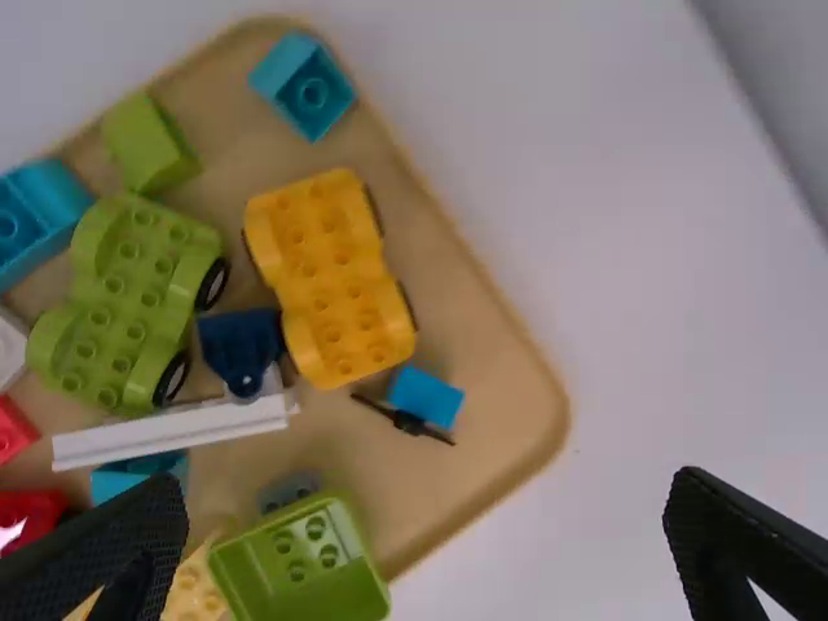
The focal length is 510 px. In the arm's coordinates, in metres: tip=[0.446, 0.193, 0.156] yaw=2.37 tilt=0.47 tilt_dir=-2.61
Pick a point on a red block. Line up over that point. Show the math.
Red block: pixel (18, 434)
Spot straight below the gripper: (382, 379)
Gap right in the image: about -0.174 m
Gap up in the image: about -0.022 m
Image right, in the arm's axes = (cos(yaw), sin(yaw)) = (cos(2.37), sin(2.37)) = (-0.717, 0.697)
Image up, in the arm's axes = (-sin(yaw), cos(yaw)) = (-0.697, -0.717)
Move = gap right * image right + gap up * image up = -0.174 * (-0.717, 0.697) + (-0.022) * (-0.697, -0.717) = (0.140, -0.106) m
Goal = tip + move = (0.446, 0.193) + (0.140, -0.106) = (0.586, 0.087) m
Distance to move = sqrt(0.140^2 + (-0.106)^2) = 0.176 m
Lined up before the move (within 0.02 m)? 0.176 >= 0.02, so no
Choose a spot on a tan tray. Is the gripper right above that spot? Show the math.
Tan tray: pixel (418, 488)
Spot straight below the gripper: (382, 379)
Gap right in the image: about 0.020 m
Gap up in the image: about -0.061 m
Image right, in the arm's axes = (cos(yaw), sin(yaw)) = (cos(2.37), sin(2.37)) = (-0.717, 0.697)
Image up, in the arm's axes = (-sin(yaw), cos(yaw)) = (-0.697, -0.717)
Move = gap right * image right + gap up * image up = 0.020 * (-0.717, 0.697) + (-0.061) * (-0.697, -0.717) = (0.028, 0.058) m
Goal = tip + move = (0.446, 0.193) + (0.028, 0.058) = (0.474, 0.251) m
Distance to move = sqrt(0.028^2 + 0.058^2) = 0.064 m
Lined up (within 0.02 m)? 0.064 >= 0.02, so no
